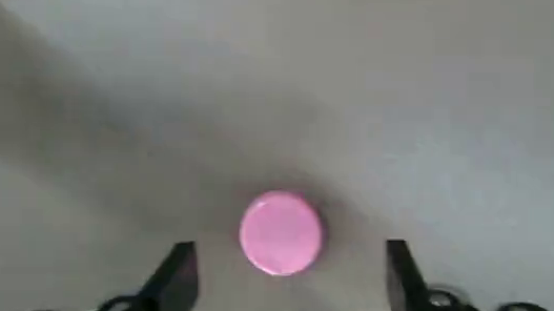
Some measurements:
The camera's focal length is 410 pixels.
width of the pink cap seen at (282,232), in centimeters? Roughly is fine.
4 centimeters
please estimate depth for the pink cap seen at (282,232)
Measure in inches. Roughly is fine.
8 inches
